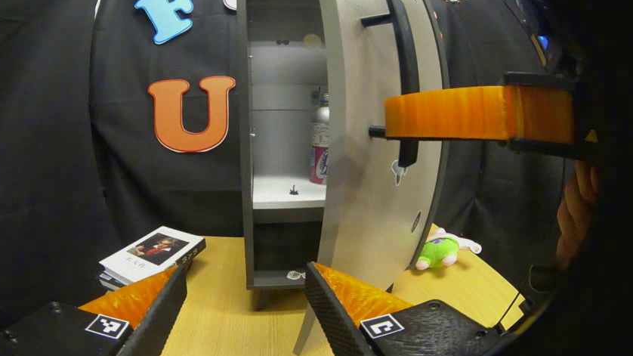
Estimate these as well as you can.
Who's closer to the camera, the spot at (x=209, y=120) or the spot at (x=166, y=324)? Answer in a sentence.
When the spot at (x=209, y=120) and the spot at (x=166, y=324) are compared by distance to the camera, the closer is the spot at (x=166, y=324).
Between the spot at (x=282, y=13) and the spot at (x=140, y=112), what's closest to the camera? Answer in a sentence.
Looking at the spot at (x=282, y=13) and the spot at (x=140, y=112), the camera sits closer to the spot at (x=282, y=13).
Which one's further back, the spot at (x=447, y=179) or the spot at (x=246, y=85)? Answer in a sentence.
Given the spot at (x=447, y=179) and the spot at (x=246, y=85), the farther one from the lens is the spot at (x=447, y=179).
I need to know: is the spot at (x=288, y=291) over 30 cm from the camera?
Yep.
